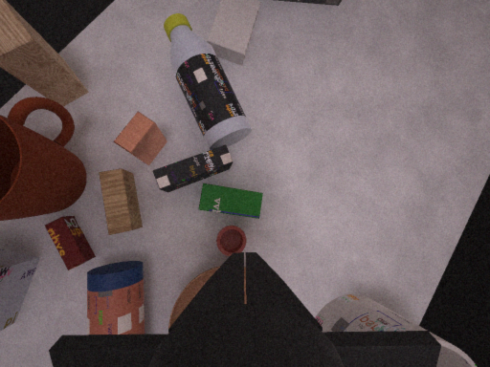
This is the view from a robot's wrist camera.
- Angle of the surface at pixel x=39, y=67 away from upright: 0°
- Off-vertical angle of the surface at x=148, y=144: 0°
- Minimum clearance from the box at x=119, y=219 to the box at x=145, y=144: 1.8 centimeters
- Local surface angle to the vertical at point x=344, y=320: 0°
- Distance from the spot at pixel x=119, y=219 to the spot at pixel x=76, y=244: 5.4 centimeters
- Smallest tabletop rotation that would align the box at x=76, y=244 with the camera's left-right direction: 61°
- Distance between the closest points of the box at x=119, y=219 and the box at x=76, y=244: 3.6 centimeters
